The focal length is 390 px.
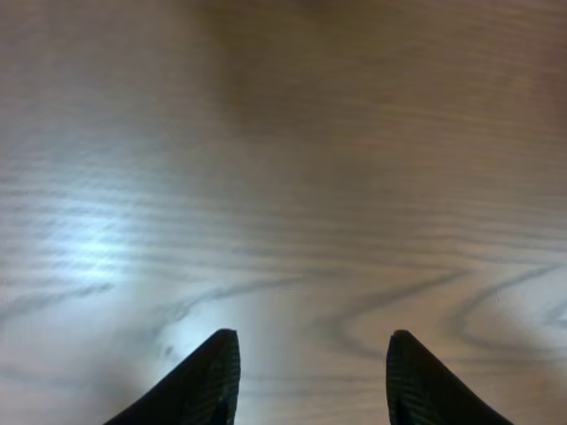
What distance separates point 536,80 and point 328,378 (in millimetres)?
235

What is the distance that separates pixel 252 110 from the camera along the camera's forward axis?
0.193 metres

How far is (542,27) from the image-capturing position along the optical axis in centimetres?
21.4

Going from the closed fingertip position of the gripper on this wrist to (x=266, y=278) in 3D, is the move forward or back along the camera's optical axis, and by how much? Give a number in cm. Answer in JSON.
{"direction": "forward", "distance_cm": 13.0}

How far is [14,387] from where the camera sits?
0.694 ft

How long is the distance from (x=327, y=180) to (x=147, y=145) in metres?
0.095

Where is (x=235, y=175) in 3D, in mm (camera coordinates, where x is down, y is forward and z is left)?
(-19, 202, 24)

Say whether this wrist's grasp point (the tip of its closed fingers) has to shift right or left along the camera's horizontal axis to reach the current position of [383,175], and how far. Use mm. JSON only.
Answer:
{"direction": "right", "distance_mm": 53}

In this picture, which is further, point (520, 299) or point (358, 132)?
point (520, 299)

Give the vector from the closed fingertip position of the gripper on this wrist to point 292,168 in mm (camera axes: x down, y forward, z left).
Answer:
(-58, 112, 1)

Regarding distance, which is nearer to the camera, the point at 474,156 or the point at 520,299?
the point at 474,156

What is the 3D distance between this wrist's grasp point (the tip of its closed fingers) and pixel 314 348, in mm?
165

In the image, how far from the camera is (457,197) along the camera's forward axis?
0.238 metres

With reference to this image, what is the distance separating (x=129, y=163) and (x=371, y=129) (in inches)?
4.97

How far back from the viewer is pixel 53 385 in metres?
0.217

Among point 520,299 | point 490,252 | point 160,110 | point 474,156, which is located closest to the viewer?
point 160,110

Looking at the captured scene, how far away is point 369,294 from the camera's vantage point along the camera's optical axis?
0.247 m

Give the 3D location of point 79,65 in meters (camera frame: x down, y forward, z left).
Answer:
(-0.063, 0.171, 0.088)

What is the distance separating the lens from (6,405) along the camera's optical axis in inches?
8.42

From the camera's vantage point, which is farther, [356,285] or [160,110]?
[356,285]

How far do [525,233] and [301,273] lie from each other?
166mm

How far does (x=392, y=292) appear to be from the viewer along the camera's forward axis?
25.0 cm

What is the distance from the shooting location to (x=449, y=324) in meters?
0.273

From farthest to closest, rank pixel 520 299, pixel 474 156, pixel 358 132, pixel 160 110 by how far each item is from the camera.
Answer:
1. pixel 520 299
2. pixel 474 156
3. pixel 358 132
4. pixel 160 110

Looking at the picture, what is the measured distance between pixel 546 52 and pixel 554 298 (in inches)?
7.49

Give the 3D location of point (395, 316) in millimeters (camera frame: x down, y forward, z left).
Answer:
(72, 258, -77)

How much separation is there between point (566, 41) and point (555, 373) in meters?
0.279
